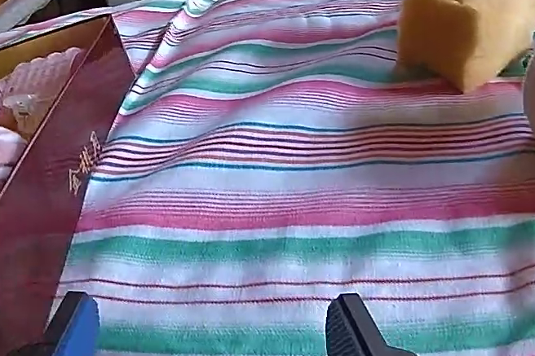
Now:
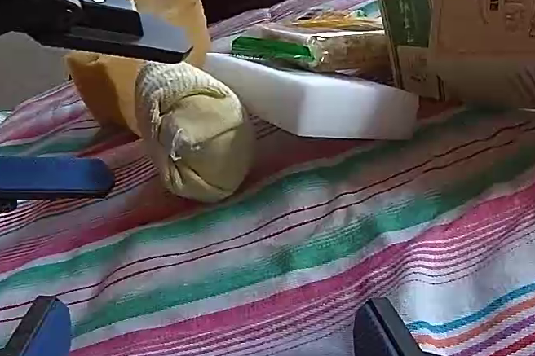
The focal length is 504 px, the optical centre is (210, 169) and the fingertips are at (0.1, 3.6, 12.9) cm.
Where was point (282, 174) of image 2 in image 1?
out of view
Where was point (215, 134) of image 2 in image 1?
out of view
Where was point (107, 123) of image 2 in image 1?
[414, 63]
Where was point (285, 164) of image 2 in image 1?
out of view
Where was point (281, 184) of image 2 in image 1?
out of view
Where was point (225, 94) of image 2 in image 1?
out of view
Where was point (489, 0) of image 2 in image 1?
out of view
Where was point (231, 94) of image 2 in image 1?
out of view
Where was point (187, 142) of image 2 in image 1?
out of view
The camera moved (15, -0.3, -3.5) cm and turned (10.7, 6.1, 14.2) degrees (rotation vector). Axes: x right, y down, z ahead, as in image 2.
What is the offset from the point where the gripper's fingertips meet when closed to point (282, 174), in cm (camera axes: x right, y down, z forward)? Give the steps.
Match in image 1: out of view, so can't triangulate
Depth by eye ≈ 21.3 cm
Right of the camera = (x − centre x) × depth / focal length = (282 − 210) × 21.3 / 504 = 3.0 cm
Down from the camera = (y − centre y) × depth / focal length = (174 − 169) × 21.3 / 504 = 0.2 cm
From the fingertips = (right, down, depth) − fingertips = (3.0, 0.2, 21.3) − (0.1, 3.6, 12.9) = (2.9, -3.4, 8.4) cm
Would closing now pinch that exact spot? no
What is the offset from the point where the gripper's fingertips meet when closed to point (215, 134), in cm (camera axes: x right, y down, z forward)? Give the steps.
Match in image 1: out of view, so can't triangulate
Depth by eye ≈ 18.7 cm
Right of the camera = (x − centre x) × depth / focal length = (215 − 210) × 18.7 / 504 = 0.2 cm
Down from the camera = (y − centre y) × depth / focal length = (134 − 169) × 18.7 / 504 = -1.3 cm
From the fingertips = (right, down, depth) − fingertips = (0.2, -1.3, 18.7) − (0.1, 3.6, 12.9) = (0.1, -4.9, 5.8) cm
Would closing now pinch that exact spot? no
